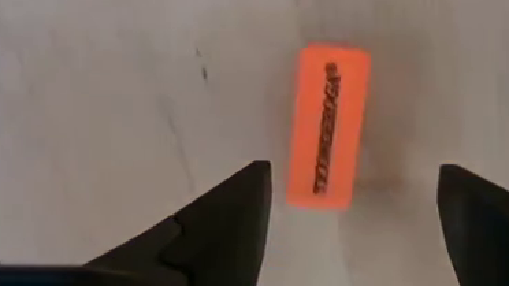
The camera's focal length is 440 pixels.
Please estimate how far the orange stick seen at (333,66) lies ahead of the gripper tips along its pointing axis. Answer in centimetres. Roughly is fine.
3 cm
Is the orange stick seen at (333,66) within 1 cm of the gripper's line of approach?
No
